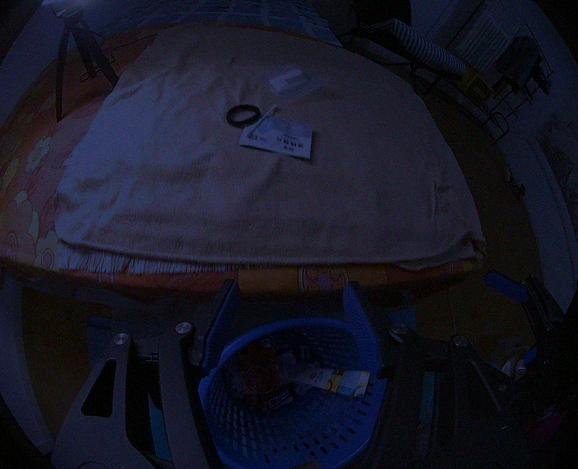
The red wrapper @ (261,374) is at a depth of 0.372 m.
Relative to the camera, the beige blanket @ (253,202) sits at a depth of 0.205 m.
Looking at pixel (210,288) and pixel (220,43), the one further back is pixel (220,43).
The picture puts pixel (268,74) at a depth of 0.284 m.
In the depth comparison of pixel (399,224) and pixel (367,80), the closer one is pixel (399,224).
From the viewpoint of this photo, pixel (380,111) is 0.339 m away.
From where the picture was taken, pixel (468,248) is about 0.296 m away.
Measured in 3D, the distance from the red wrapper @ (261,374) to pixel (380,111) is 0.547 m.
